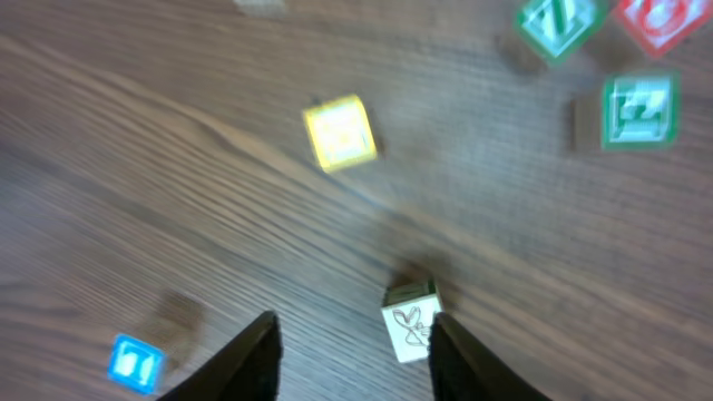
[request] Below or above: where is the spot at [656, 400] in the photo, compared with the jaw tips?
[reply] Below.
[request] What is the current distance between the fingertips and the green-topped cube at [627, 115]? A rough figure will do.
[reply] 16 centimeters.
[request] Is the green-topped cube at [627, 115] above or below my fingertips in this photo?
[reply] Above.
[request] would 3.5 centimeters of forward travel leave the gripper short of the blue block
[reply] Yes.
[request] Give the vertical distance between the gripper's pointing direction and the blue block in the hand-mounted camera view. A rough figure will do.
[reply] 10 centimeters down.
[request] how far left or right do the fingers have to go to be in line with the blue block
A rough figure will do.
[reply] 13 centimeters left.
